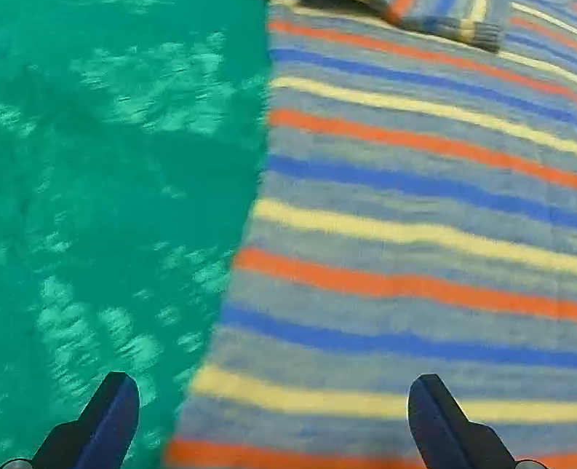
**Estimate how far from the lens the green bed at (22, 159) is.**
Roughly 217 millimeters.

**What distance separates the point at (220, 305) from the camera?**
Its depth is about 191 millimeters.

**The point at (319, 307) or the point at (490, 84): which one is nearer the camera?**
That's the point at (319, 307).

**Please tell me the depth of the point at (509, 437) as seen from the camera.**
It's roughly 173 millimeters from the lens.

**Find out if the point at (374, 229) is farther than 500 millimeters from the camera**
no

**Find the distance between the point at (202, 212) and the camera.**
Roughly 212 millimeters.

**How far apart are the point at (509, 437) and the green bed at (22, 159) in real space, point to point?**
My estimate is 287 millimeters.

